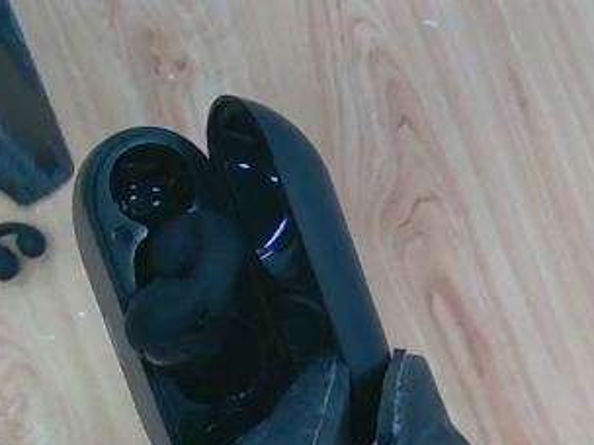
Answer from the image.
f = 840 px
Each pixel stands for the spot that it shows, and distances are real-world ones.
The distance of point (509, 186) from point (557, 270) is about 5 centimeters.
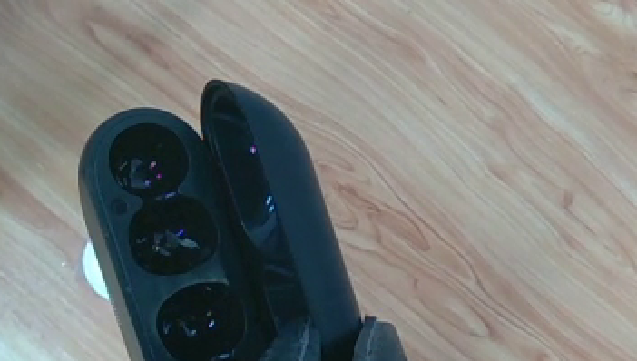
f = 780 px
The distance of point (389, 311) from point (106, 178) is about 26 centimeters.
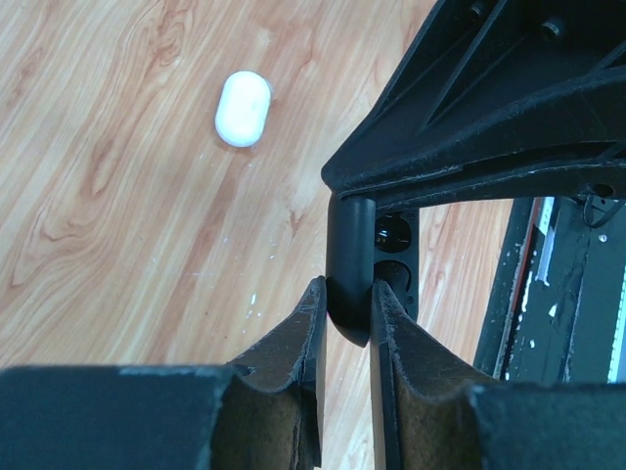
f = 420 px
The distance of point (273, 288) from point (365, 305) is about 23 centimeters.
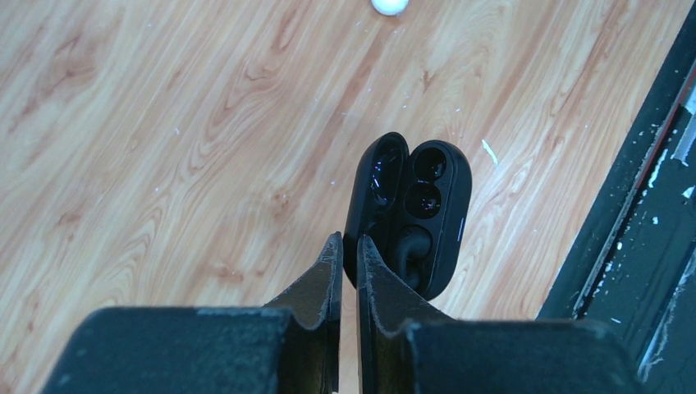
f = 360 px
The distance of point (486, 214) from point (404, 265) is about 25 centimeters.
